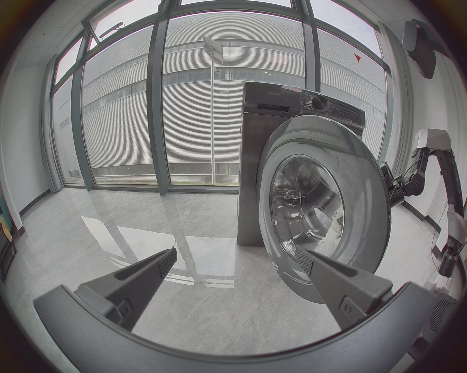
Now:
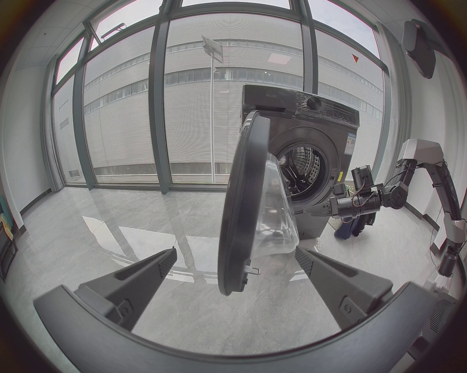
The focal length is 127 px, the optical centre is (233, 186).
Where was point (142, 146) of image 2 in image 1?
[141, 147]
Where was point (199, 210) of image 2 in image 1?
[199, 212]
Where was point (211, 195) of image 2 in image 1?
[211, 197]
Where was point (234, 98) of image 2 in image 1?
[234, 98]
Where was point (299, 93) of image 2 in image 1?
[304, 91]
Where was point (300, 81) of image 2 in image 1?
[301, 81]
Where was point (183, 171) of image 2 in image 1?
[183, 171]
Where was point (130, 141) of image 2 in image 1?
[129, 141]
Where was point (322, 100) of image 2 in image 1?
[327, 99]
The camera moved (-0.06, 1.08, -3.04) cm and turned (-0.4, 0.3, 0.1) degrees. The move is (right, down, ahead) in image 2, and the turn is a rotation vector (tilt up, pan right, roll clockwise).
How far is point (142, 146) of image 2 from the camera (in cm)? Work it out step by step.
Same point in image 1: (141, 147)
Lens distortion: too large to triangulate
Depth by eye: about 120.9 cm
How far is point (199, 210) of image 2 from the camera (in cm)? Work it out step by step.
Same point in image 1: (199, 212)
Lens distortion: small
With the camera's turn undone = (199, 212) rotated by (0.4, -0.3, -0.1) degrees = (198, 211)
Disparity in x = 198 - 199 = -1 px, too small to triangulate
Depth by eye: about 107.2 cm
